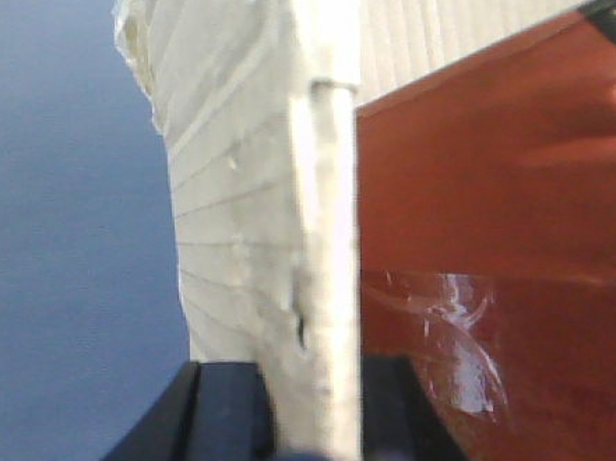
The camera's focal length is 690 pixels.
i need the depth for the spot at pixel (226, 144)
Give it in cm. Around 11.6 centimeters
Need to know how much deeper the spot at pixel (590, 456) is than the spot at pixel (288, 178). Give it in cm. Around 5.7 centimeters
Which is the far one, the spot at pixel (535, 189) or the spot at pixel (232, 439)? The spot at pixel (535, 189)
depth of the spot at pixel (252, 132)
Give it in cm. Around 9.9 centimeters
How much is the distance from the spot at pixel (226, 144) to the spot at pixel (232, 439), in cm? Around 4.9 centimeters
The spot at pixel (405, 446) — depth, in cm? Around 8.6 centimeters
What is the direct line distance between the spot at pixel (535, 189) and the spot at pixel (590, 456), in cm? Around 5.4 centimeters
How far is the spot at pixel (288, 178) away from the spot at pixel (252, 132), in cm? Around 1.7 centimeters
